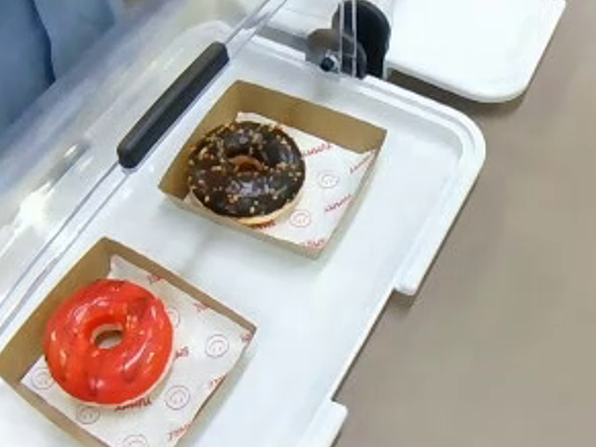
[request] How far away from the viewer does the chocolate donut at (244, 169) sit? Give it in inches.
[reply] approximately 22.6 in
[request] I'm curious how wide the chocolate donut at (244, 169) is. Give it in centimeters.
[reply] approximately 9.0 cm
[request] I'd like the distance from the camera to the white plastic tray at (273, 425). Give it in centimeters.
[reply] approximately 48.8 cm
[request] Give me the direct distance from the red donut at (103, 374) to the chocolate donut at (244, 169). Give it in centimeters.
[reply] approximately 19.7 cm
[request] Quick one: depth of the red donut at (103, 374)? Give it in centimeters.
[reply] approximately 46.6 cm
